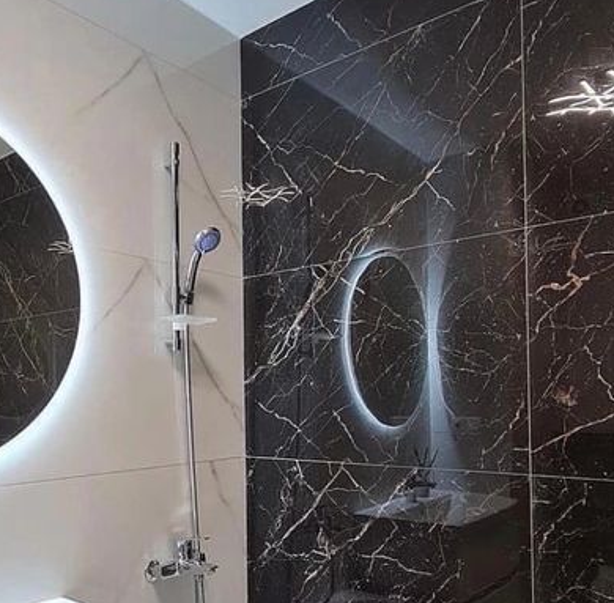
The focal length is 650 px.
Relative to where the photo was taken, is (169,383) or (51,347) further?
(169,383)

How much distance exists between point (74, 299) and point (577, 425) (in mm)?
1350

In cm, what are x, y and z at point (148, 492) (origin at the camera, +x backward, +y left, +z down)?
(-187, 48, 57)

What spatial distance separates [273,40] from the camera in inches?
96.5

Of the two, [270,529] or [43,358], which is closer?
[43,358]

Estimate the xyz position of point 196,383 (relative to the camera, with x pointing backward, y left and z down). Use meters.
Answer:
(-2.10, 0.37, 0.27)

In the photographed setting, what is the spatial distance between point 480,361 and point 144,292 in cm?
99

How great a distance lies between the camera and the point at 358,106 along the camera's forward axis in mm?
2215

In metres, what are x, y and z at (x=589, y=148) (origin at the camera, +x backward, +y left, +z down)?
(-1.81, -0.68, -0.36)

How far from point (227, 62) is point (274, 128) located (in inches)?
11.7

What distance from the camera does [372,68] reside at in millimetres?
2202

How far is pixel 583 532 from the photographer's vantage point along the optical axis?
1.70m

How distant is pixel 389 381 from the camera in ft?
6.68

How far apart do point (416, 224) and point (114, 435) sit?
108 cm

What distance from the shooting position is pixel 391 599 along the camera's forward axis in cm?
195

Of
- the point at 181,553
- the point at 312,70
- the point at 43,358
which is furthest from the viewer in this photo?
the point at 312,70

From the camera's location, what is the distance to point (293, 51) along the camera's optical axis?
239cm

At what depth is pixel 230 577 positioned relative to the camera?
2.17 m

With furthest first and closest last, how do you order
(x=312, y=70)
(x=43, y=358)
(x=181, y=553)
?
1. (x=312, y=70)
2. (x=181, y=553)
3. (x=43, y=358)

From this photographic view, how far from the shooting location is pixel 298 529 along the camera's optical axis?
7.08 feet

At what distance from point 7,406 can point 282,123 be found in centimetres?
138

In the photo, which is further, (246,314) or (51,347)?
(246,314)

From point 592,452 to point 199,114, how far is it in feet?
5.15
